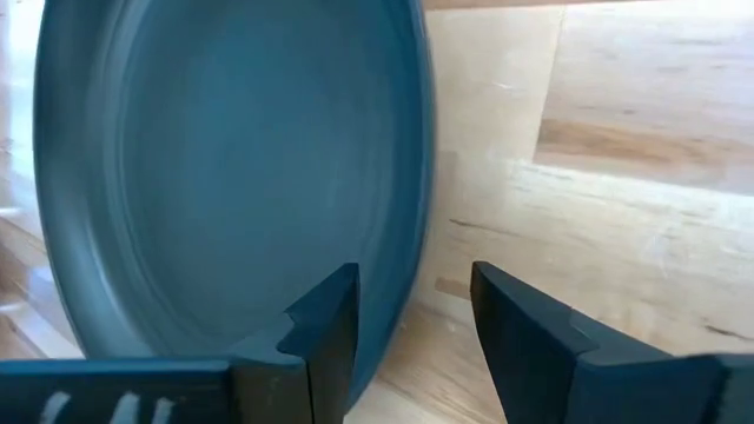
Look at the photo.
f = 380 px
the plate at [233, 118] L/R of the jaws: left
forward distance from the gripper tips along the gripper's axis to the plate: 9.1 cm
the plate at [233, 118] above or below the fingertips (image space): above
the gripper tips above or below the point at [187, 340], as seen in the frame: above
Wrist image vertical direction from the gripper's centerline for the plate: up
